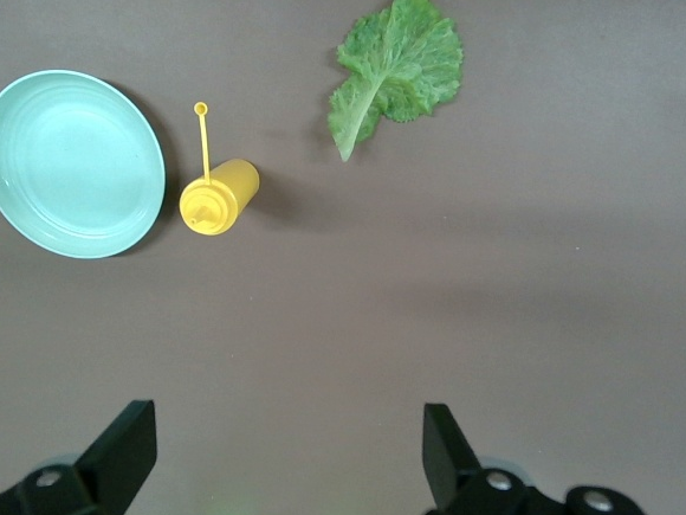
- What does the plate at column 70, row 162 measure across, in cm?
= 20.1
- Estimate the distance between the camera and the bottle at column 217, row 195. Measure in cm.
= 36.2
